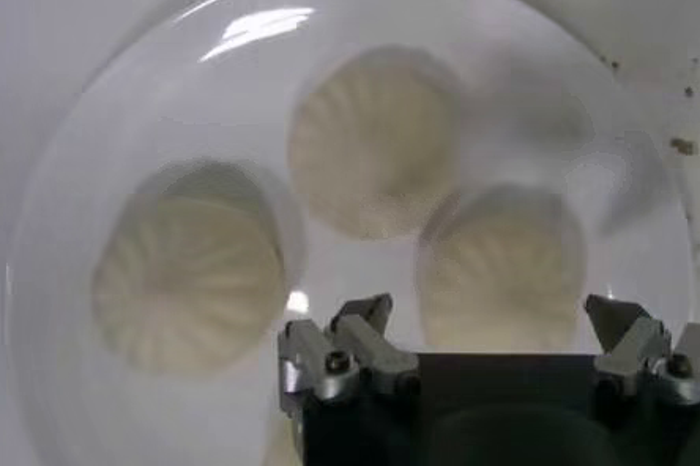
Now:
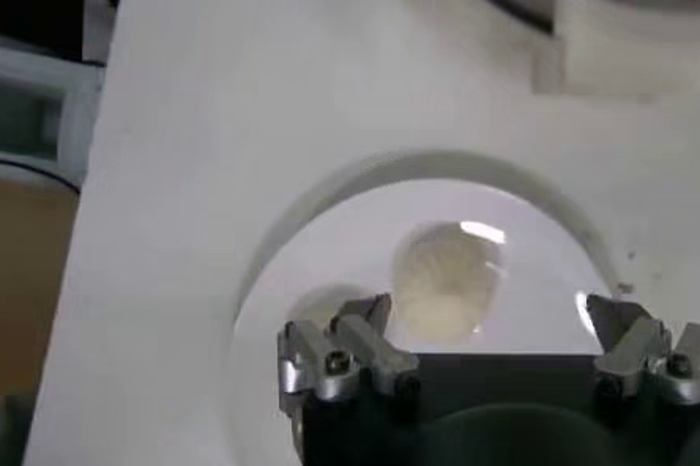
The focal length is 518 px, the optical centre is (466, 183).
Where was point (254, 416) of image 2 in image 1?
[85, 381]
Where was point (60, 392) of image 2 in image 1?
out of view
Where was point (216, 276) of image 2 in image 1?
[7, 162]
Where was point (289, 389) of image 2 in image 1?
on the gripper
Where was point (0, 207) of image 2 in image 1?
out of view
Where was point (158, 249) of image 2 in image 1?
out of view
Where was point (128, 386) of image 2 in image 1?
out of view
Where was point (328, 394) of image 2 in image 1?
on the gripper
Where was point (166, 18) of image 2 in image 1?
out of view
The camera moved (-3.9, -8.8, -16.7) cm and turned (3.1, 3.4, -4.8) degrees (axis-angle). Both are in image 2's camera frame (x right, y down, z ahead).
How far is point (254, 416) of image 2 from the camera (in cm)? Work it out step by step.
In image 1: (85, 381)
Lens distortion: small
Without the rotation = (85, 381) rotated by (-3.1, -3.4, 4.8) degrees = (8, 388)
Disparity in x = 8 - 254 = -246 px
Pixels from centre = 8 - 466 = -458 px
Depth = (focal length × move right - pixels from centre × move ahead) / disparity = (518 × (-3.9) - (-458) × (-16.7)) / (-246) = (-2020.2 - 7648.6) / (-246) = -9668.8 / (-246) = 39.3 cm
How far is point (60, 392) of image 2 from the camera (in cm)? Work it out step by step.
In image 1: out of view, so can't triangulate
Depth ≈ 37.8 cm
